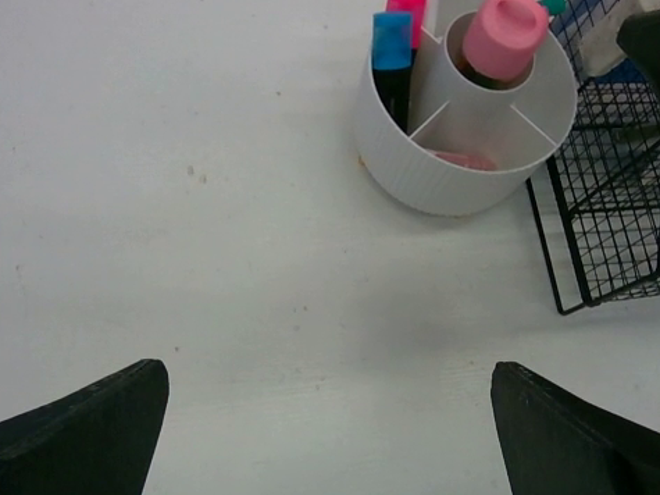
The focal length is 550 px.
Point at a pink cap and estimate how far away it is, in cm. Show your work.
Position in the image: (505, 35)
Edges: (473, 17), (534, 51)
Span in pixels = sqrt((534 - 473)**2 + (51 - 17)**2) = 70 px
Actual span ~ 4.0 cm
Depth = focal length * actual span / span in pixels = 550 * 4.0 / 70 = 31.4 cm
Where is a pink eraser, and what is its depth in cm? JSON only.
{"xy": [411, 3], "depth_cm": 35.0}
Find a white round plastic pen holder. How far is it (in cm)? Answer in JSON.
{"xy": [517, 125], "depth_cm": 36.7}
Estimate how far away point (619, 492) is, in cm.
8.1
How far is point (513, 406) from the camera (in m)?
0.132
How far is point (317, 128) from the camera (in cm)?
44.1
